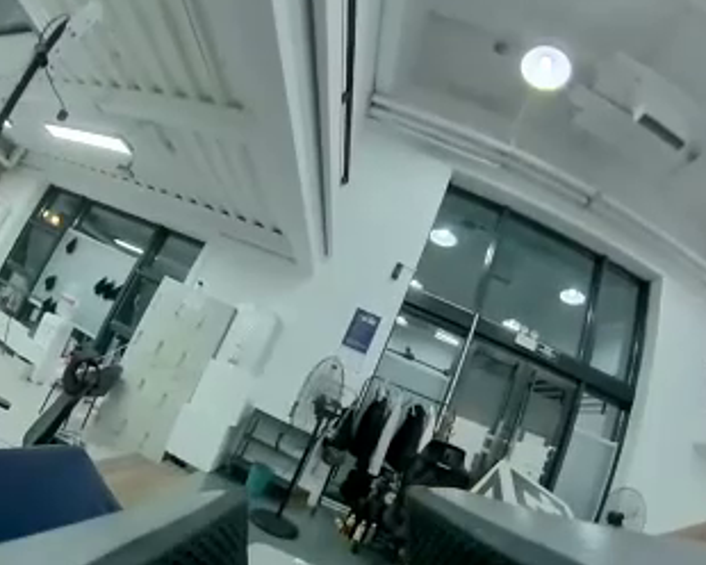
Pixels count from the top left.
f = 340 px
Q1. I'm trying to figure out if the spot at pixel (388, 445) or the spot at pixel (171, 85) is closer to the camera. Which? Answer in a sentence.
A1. The spot at pixel (171, 85) sits closer.

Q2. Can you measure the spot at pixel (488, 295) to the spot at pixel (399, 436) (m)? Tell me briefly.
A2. Close to 2.16 m.

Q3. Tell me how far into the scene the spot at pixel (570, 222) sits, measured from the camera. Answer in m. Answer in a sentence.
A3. I'd estimate 4.39 m.

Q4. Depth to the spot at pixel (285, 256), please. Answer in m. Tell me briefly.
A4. 3.94 m or so.

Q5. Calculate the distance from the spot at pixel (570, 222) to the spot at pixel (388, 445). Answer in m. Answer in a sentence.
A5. It's about 3.83 m.

